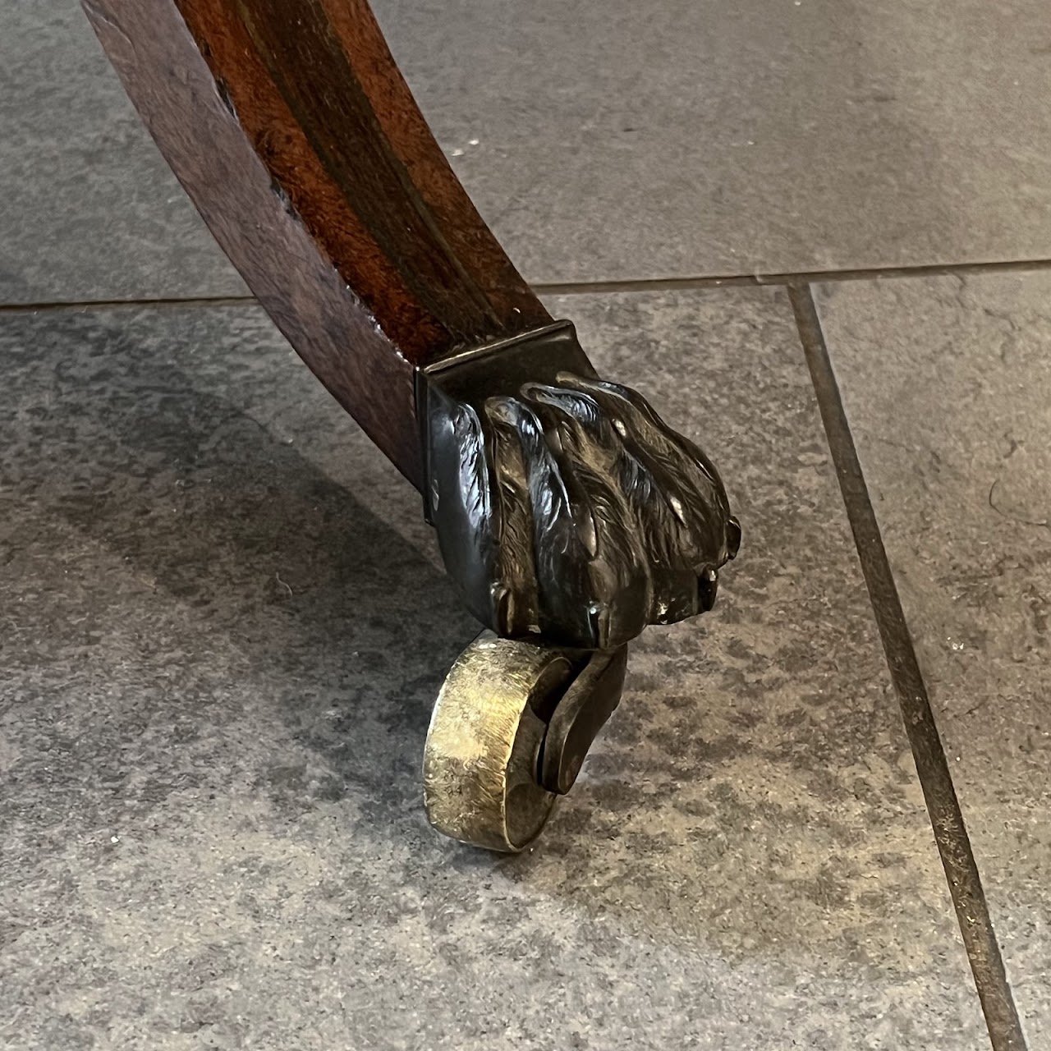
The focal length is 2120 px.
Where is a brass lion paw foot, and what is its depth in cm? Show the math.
Pixel: (553, 567)
Edge pixels: (507, 849), (570, 328)
Apparent size = √((570 − 507)² + (849 − 328)²) = 525 px
True size ≈ 10.1 cm
Depth = focal length × true size ÷ apparent size = 2120 × 10.1 ÷ 525 = 40.8 cm
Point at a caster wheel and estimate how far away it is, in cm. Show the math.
Pixel: (512, 736)
Edge pixels: (447, 833), (571, 650)
Apparent size = √((571 − 447)² + (833 − 650)²) = 221 px
True size ≈ 4.3 cm
Depth = focal length × true size ÷ apparent size = 2120 × 4.3 ÷ 221 = 41.2 cm
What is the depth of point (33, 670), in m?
0.462
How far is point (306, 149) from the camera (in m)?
0.433
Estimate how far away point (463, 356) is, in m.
0.424
